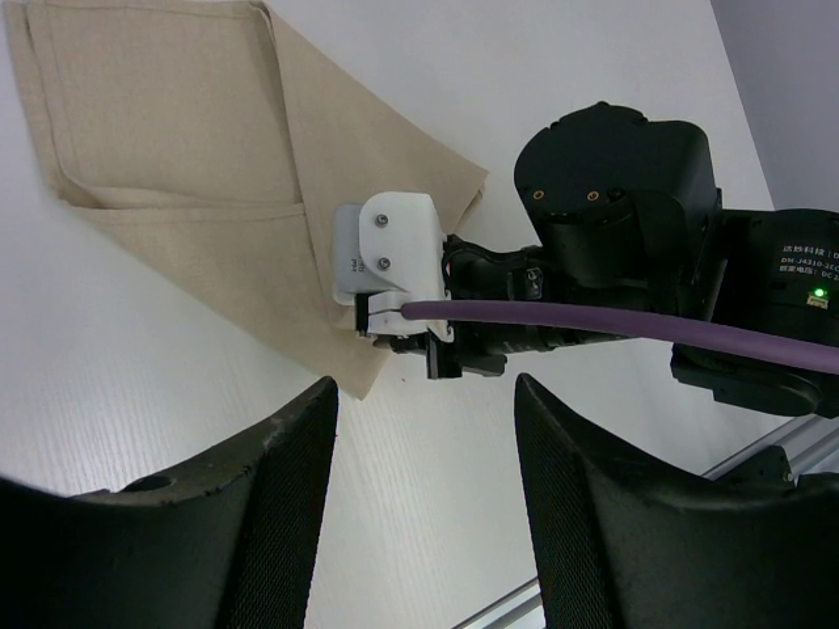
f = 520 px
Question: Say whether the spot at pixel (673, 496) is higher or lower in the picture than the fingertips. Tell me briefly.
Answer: The spot at pixel (673, 496) is lower in the picture.

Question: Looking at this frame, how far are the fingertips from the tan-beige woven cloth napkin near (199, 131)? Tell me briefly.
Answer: About 333 mm straight-line.

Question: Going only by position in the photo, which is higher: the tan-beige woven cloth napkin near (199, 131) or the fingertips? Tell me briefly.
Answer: In the photo, the tan-beige woven cloth napkin near (199, 131) appears higher than the fingertips.

